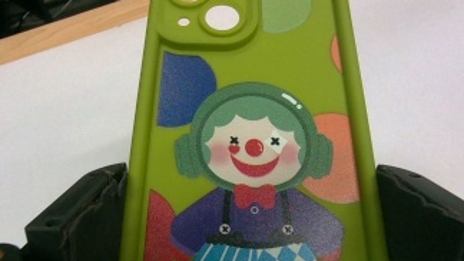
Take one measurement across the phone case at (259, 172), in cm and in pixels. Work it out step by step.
Real size ≈ 6.8 cm
Edge pixels: (129, 172), (374, 172)
Size in the image = 374 − 129 = 245 px
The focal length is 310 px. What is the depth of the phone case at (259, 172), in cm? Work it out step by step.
Depth = focal length × real size ÷ size in the image = 310 × 6.8 ÷ 245 = 8.6 cm
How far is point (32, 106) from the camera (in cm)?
27.1
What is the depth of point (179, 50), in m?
0.101
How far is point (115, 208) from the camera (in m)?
0.080
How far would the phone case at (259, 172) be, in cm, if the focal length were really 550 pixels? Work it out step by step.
Depth = focal length × real size ÷ size in the image = 550 × 6.8 ÷ 245 = 15.3 cm
